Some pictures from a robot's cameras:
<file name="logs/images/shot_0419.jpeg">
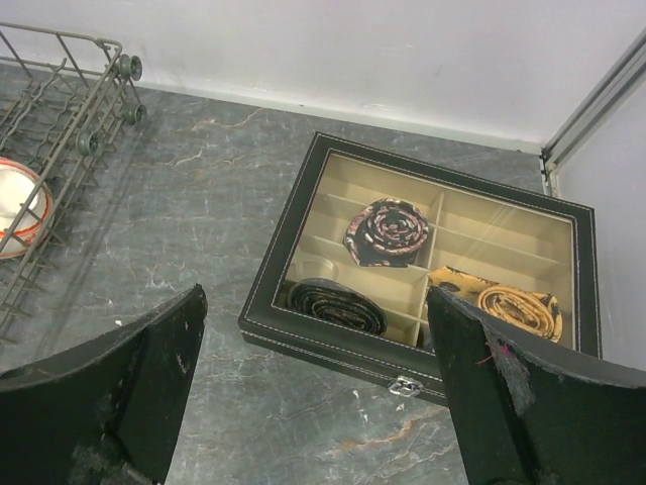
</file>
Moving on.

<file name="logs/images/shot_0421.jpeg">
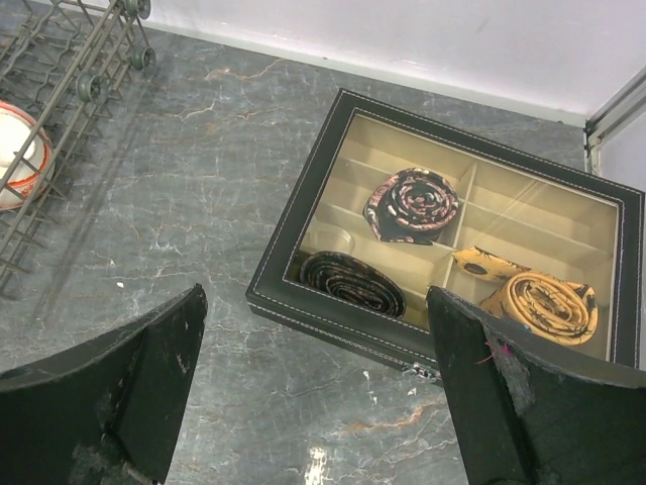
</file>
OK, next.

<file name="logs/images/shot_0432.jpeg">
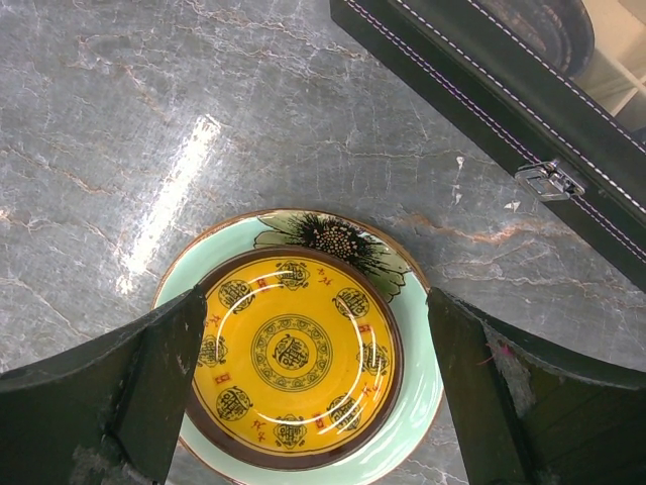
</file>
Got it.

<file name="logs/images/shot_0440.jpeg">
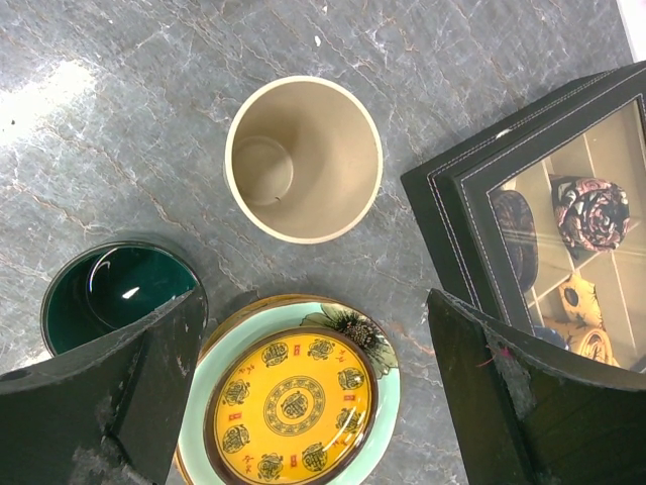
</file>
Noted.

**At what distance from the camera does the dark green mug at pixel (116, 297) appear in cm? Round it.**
In camera coordinates, the dark green mug at pixel (116, 297) has a depth of 29 centimetres.

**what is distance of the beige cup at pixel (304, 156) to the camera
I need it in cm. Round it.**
The photo places the beige cup at pixel (304, 156) at a depth of 31 centimetres.

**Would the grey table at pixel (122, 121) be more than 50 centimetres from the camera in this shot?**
No.

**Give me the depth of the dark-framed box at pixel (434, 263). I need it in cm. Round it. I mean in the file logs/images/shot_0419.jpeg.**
From the look of it, the dark-framed box at pixel (434, 263) is 45 centimetres from the camera.

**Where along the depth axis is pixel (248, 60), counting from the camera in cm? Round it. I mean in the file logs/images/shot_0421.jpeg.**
Seen from the camera, pixel (248, 60) lies at a depth of 53 centimetres.

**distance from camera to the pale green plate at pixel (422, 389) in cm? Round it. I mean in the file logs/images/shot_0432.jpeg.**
Looking through the camera, the pale green plate at pixel (422, 389) is about 25 centimetres away.

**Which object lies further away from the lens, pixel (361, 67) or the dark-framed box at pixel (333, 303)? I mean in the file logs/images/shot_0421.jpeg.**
From the camera's viewpoint, the farther of pixel (361, 67) and the dark-framed box at pixel (333, 303) is pixel (361, 67).

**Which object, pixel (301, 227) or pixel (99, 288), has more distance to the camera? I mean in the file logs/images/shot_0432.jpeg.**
Of pixel (301, 227) and pixel (99, 288), the one with the larger depth is pixel (99, 288).

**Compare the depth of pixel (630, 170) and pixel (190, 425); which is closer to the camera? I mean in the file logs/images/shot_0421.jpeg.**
Looking at pixel (630, 170) and pixel (190, 425), what sits nearer the lens is pixel (190, 425).

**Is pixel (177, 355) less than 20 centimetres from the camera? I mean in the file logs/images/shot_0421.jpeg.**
Yes.

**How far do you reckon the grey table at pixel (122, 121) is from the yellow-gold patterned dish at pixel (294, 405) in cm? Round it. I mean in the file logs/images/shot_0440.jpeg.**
The vector from the grey table at pixel (122, 121) to the yellow-gold patterned dish at pixel (294, 405) has a length of 26 centimetres.

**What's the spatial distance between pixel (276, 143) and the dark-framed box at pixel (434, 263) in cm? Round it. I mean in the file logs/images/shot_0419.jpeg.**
In the real scene, pixel (276, 143) and the dark-framed box at pixel (434, 263) are separated by 28 centimetres, point to point.

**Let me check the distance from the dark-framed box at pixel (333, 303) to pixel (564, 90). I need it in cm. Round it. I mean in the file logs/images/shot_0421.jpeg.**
The 3D distance between the dark-framed box at pixel (333, 303) and pixel (564, 90) comes to 45 centimetres.

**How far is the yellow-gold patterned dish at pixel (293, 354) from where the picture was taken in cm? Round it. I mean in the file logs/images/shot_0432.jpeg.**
The z-distance from the camera to the yellow-gold patterned dish at pixel (293, 354) is 27 centimetres.

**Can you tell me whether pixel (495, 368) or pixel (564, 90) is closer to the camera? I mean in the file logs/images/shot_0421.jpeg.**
Looking at pixel (495, 368) and pixel (564, 90), the camera sits closer to pixel (495, 368).

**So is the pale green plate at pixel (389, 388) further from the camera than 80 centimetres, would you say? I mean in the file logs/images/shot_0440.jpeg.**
No.

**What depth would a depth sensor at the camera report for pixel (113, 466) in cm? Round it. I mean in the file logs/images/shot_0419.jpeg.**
The photo places pixel (113, 466) at a depth of 8 centimetres.

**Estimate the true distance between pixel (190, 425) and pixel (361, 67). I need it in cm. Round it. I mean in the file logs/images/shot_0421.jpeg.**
A string stretched from pixel (190, 425) to pixel (361, 67) would measure 48 centimetres.

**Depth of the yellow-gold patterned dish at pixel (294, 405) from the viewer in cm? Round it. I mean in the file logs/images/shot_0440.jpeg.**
Relative to the camera, the yellow-gold patterned dish at pixel (294, 405) sits at a depth of 34 centimetres.

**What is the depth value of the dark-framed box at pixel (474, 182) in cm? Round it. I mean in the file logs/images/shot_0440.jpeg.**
The z-distance from the camera to the dark-framed box at pixel (474, 182) is 31 centimetres.

